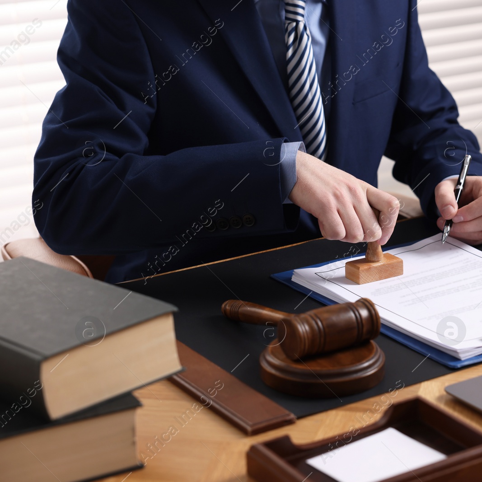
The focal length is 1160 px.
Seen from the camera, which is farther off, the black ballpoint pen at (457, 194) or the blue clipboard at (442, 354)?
black ballpoint pen
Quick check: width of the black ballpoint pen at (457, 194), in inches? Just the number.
0.3
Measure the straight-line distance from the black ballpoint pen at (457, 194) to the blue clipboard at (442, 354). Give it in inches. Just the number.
14.8
